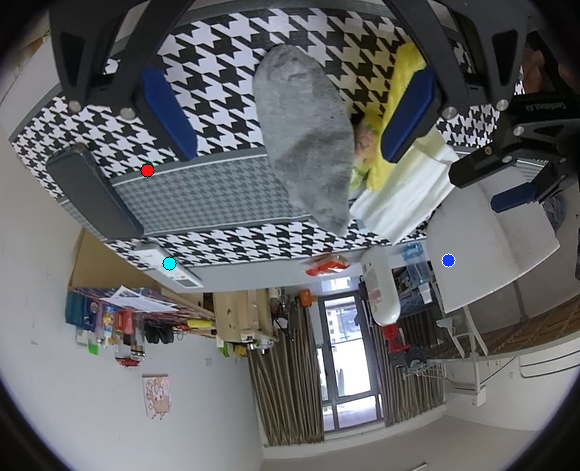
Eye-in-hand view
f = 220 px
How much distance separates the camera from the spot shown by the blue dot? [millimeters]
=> 266
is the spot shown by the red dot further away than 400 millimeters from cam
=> No
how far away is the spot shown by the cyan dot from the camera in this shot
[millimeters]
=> 327
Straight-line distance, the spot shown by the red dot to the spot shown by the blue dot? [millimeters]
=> 401
